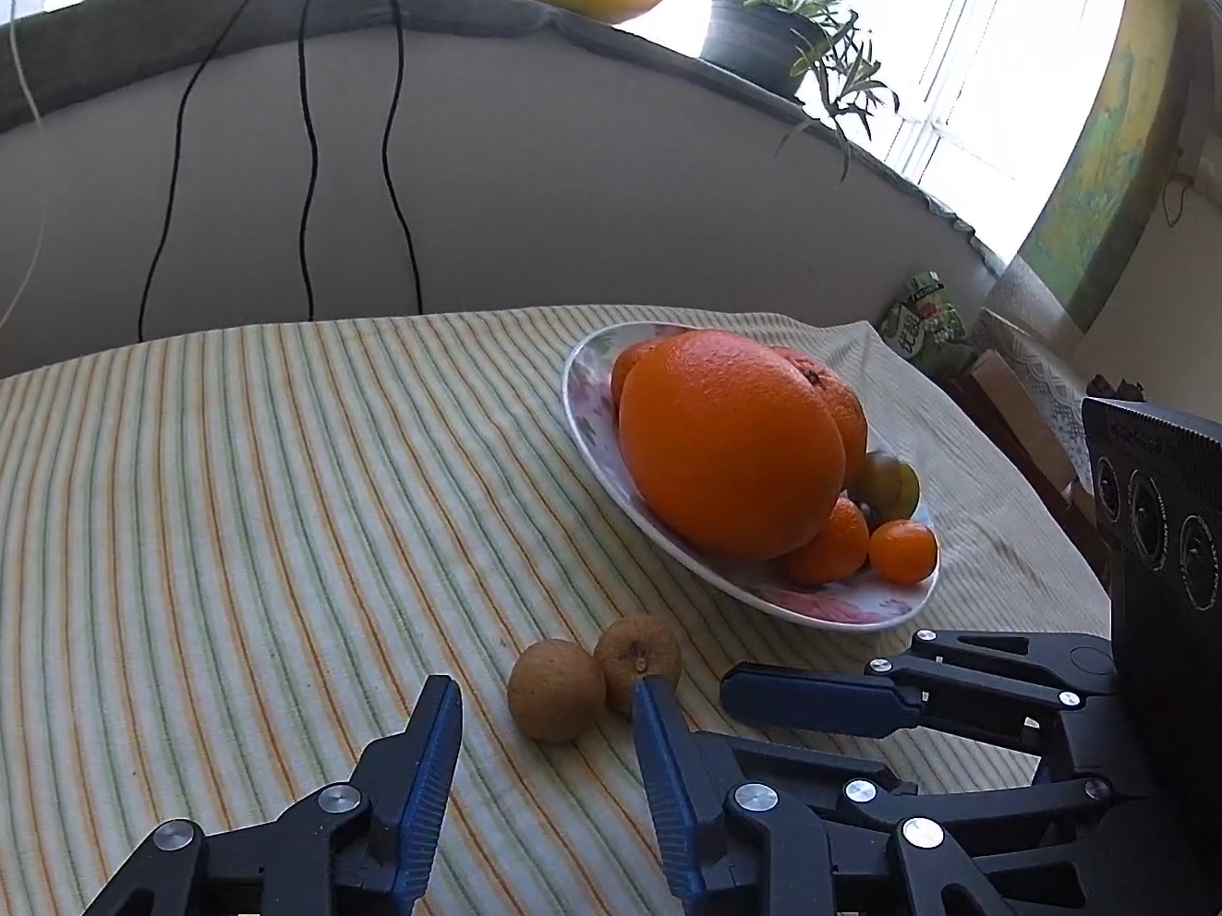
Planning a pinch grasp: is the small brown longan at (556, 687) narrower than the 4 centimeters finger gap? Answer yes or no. yes
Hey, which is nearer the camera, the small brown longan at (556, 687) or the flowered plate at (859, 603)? the small brown longan
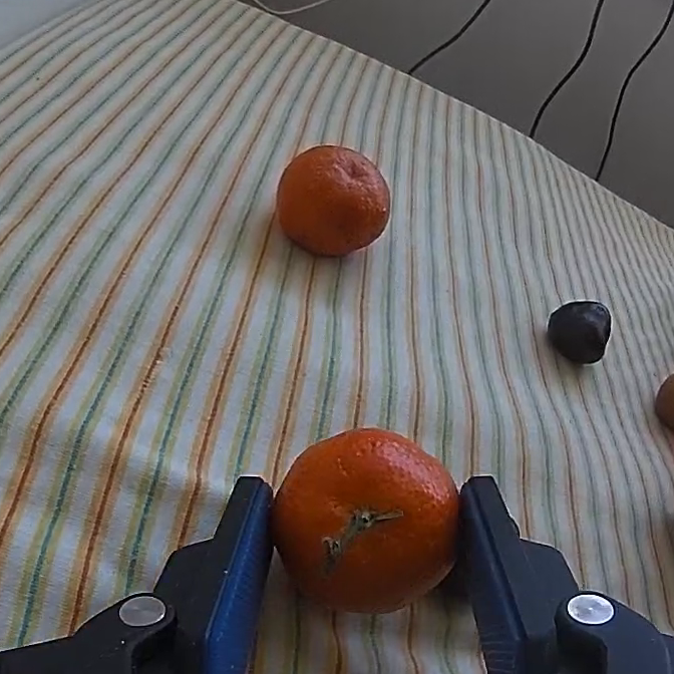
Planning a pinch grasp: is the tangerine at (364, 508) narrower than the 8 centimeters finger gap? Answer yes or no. yes
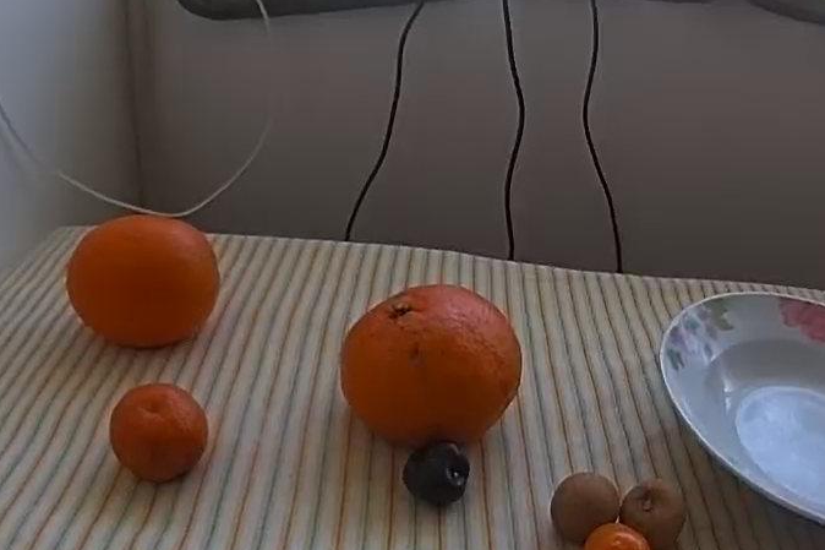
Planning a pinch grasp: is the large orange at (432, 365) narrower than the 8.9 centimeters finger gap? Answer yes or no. yes
